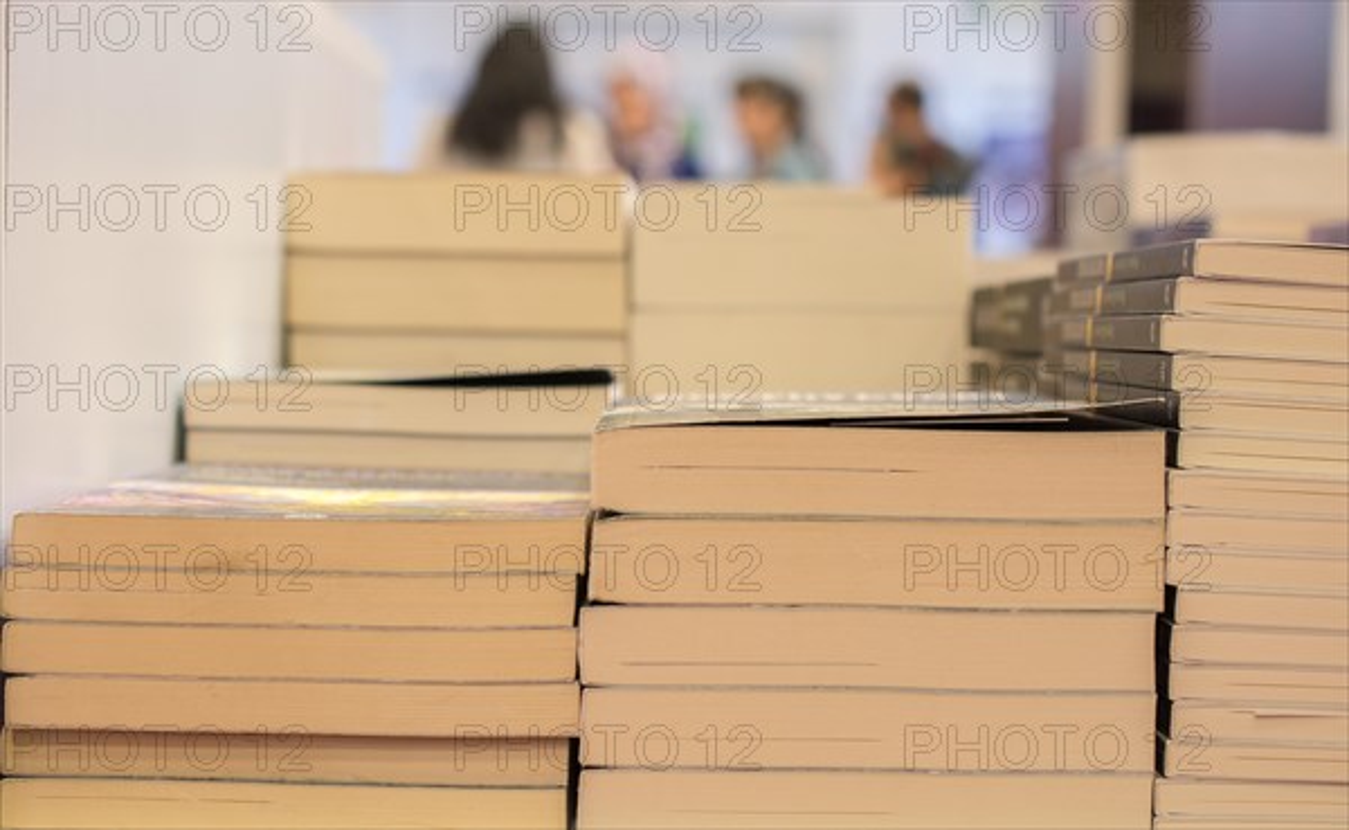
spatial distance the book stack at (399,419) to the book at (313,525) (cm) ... 11.4
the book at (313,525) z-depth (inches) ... 22.4
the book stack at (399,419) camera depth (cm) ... 67.9
